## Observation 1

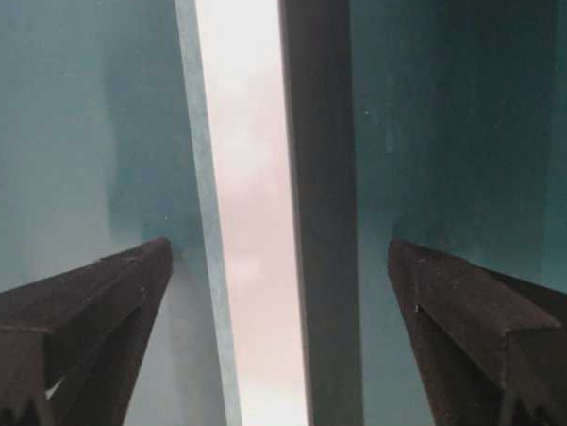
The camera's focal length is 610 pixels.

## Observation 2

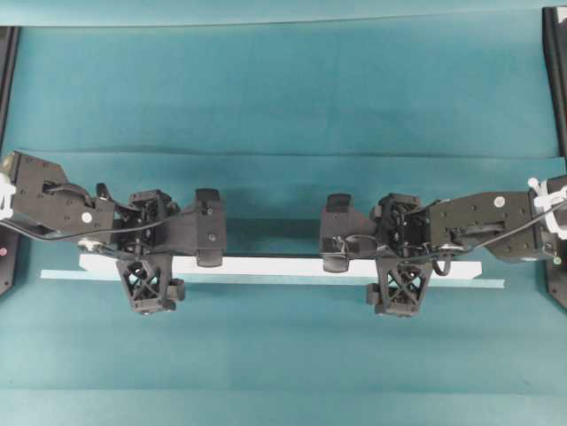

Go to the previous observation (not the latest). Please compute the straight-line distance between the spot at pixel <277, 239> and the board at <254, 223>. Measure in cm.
Approx. 0.5 cm.
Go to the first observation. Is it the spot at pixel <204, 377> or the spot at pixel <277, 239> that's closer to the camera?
The spot at pixel <277, 239>.
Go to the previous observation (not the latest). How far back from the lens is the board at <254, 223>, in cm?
Approx. 12.3 cm.
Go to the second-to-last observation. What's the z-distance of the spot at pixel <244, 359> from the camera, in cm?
Approx. 13.3 cm.
